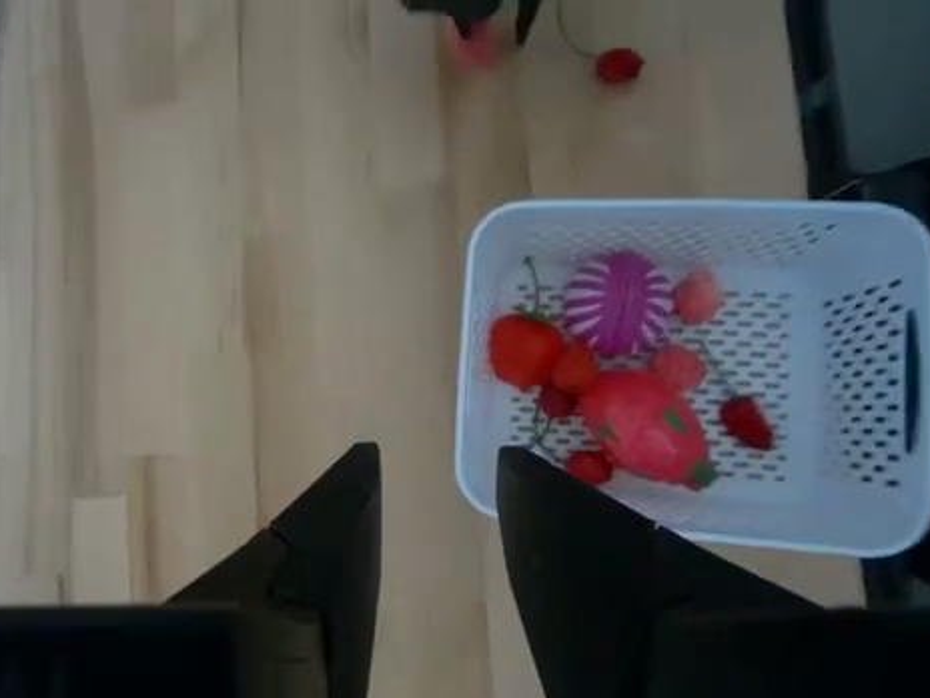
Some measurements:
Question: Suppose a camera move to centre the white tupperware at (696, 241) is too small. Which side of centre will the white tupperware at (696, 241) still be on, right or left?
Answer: right

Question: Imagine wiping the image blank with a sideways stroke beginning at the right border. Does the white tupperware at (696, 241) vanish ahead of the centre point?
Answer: yes

